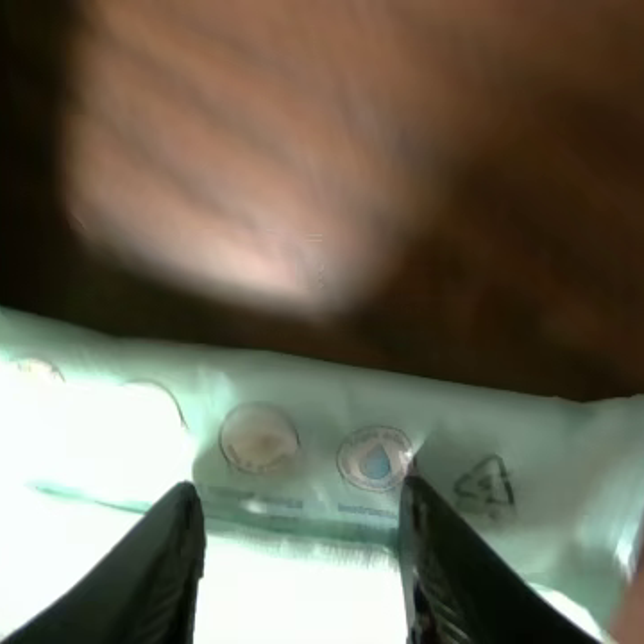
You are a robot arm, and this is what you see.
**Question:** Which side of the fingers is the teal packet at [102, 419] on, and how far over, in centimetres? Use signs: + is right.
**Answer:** -3.3

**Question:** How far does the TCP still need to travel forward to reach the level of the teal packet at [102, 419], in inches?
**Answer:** 0.5

